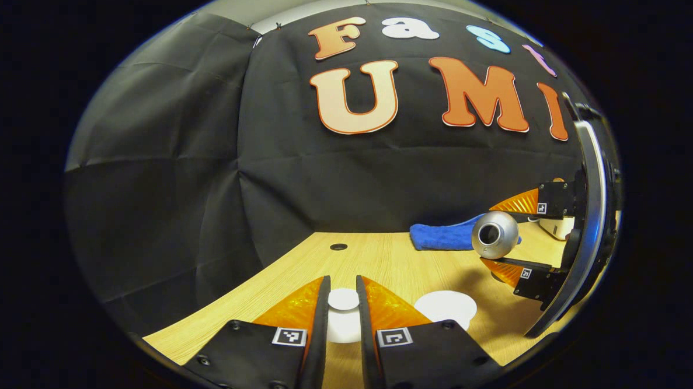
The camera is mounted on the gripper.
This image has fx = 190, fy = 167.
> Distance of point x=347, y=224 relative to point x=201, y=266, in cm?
57.6
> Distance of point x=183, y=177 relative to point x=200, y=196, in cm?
9.8
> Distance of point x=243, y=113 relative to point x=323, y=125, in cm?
37.0
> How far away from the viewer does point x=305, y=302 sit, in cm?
9.5
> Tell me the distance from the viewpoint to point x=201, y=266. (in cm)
43.4
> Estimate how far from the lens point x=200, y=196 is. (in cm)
47.8
